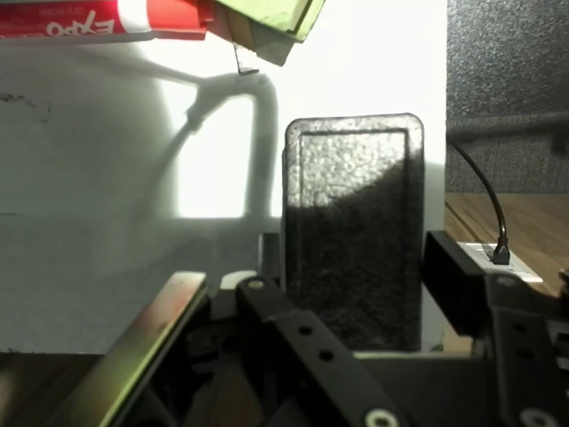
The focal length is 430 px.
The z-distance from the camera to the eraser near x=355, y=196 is seventeen centimetres.
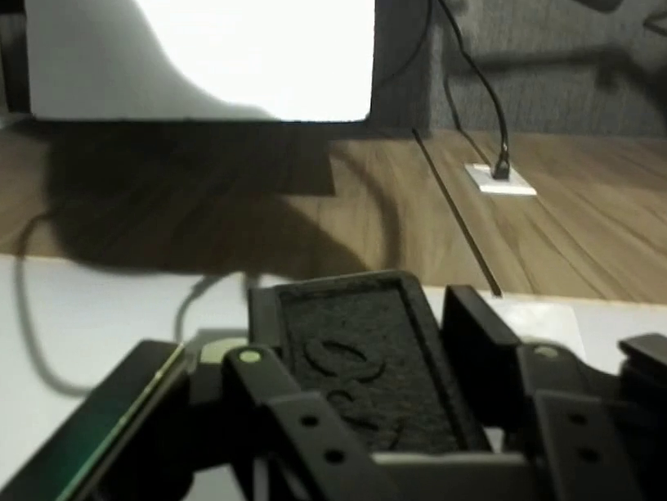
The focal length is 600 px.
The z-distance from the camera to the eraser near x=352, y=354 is sixteen centimetres.
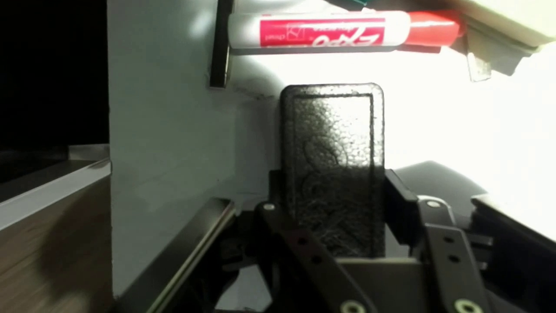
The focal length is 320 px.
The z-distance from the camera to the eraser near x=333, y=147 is fifteen centimetres.
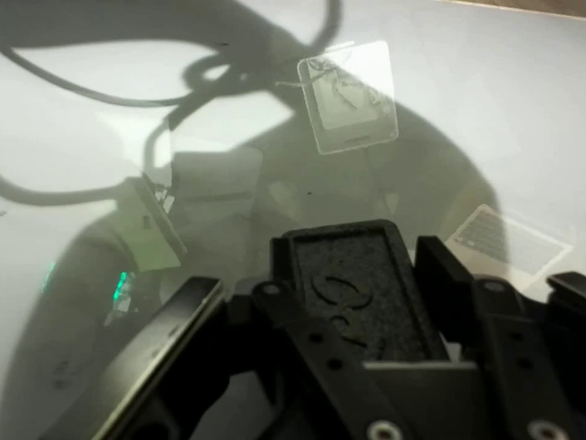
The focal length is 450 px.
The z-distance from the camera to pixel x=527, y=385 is eight centimetres.
